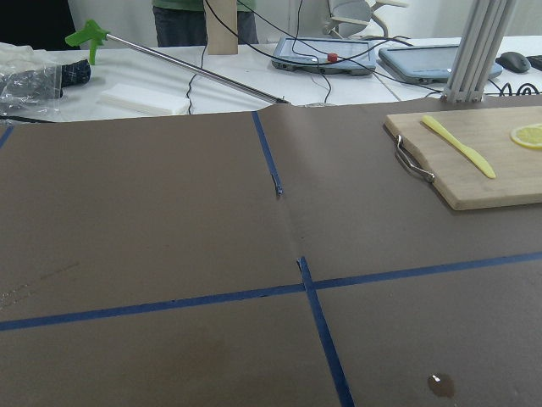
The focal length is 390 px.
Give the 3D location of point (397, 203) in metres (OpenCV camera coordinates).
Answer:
(0.163, -0.002, 0.508)

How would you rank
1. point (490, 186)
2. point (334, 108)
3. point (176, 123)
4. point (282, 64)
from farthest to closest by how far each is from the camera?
point (282, 64) → point (334, 108) → point (176, 123) → point (490, 186)

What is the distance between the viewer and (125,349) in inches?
13.56

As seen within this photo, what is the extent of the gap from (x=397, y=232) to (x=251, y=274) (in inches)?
7.22

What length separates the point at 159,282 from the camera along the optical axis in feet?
1.32

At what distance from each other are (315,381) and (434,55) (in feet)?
3.68

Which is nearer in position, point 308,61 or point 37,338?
point 37,338

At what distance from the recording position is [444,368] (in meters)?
0.34

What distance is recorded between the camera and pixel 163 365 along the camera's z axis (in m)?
0.33

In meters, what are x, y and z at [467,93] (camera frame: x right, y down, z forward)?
(0.360, -0.205, 0.721)

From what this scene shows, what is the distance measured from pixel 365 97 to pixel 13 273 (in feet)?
2.80

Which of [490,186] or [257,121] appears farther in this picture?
[257,121]

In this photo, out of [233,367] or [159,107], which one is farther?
[159,107]

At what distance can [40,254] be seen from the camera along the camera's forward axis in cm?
42.9

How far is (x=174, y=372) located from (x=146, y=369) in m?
0.02

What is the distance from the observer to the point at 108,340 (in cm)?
35.1

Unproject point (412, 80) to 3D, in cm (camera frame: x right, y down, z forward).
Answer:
(37.9, -33.6, 106.2)

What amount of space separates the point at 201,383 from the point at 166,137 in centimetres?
40.9

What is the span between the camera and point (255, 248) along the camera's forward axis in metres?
0.44

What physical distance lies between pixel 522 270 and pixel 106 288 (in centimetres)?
43.8

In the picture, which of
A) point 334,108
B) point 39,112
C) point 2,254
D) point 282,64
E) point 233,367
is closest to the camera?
point 233,367

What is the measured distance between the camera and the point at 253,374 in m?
0.33

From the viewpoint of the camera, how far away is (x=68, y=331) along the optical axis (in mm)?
357
